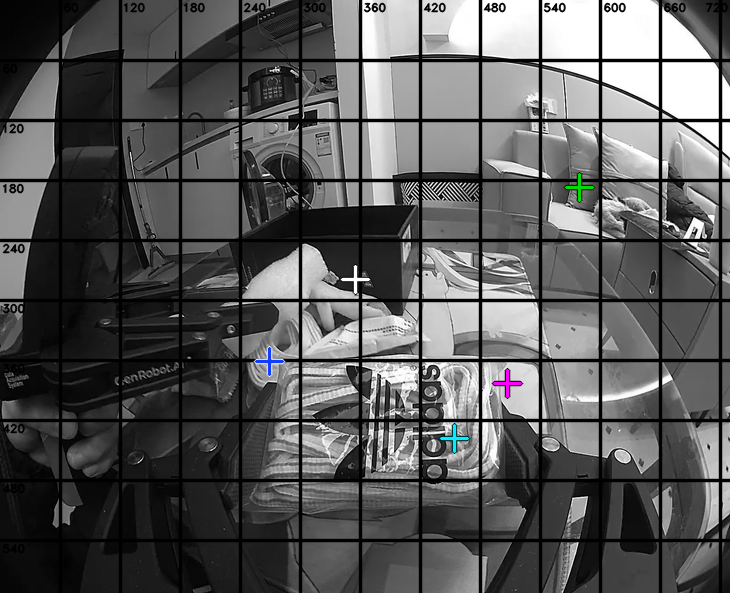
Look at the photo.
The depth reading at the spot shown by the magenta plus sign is 174 millimetres.
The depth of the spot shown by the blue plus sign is 179 millimetres.
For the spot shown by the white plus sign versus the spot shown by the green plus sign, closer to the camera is the spot shown by the white plus sign.
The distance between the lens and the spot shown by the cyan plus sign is 81 millimetres.
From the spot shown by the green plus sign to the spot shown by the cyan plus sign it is 1532 millimetres.
